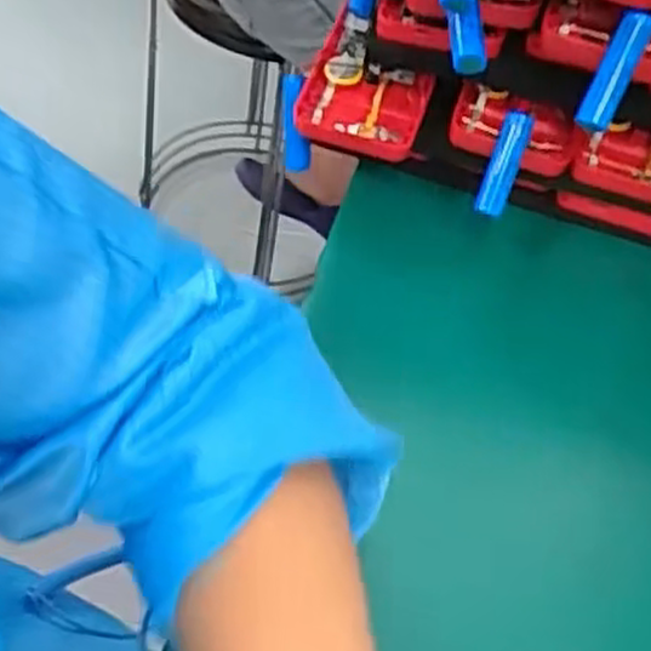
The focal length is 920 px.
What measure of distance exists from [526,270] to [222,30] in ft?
2.241

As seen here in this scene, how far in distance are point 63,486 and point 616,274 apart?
12.93 inches

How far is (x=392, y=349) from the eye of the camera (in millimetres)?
495

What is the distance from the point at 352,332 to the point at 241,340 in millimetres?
192

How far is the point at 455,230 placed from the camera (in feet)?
1.644

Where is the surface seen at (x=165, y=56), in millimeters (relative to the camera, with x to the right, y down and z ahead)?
(-255, -427, 1464)

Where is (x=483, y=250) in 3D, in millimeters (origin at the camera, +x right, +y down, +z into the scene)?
(86, -41, 503)

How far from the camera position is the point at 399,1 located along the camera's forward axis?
0.450 metres

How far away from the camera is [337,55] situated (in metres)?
0.487

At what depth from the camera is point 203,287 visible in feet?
1.008

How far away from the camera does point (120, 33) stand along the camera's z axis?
6.582 feet

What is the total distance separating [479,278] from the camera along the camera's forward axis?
50.1cm

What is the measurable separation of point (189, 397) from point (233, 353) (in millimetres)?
24

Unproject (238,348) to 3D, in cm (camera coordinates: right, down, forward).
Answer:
(-2.9, 0.8, 30.1)

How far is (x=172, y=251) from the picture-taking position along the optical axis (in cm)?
29.8

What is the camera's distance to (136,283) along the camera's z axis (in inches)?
11.16
